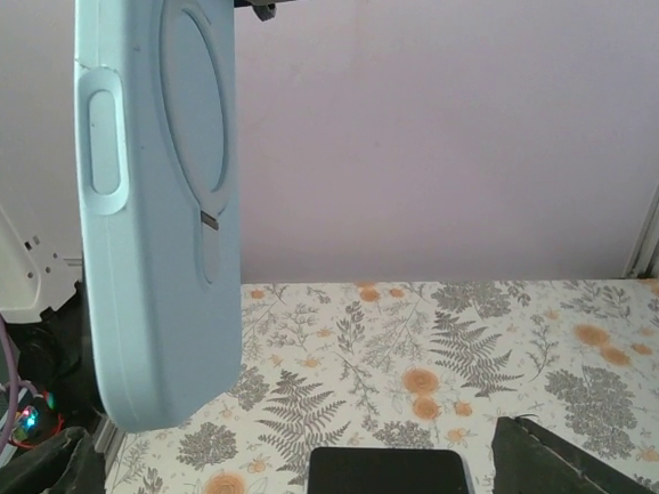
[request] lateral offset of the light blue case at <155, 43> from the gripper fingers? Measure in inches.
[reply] left by 1.1
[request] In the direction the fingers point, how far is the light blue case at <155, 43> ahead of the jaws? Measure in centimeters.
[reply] 2.9
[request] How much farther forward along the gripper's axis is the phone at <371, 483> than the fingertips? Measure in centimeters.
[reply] 26.0
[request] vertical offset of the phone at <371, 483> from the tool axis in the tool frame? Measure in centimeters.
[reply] down by 29.7
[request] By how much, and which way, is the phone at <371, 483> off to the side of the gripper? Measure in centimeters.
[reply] right by 6.6
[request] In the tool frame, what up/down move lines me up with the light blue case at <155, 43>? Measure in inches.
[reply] up by 2.8
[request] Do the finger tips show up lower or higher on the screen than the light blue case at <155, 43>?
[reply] lower
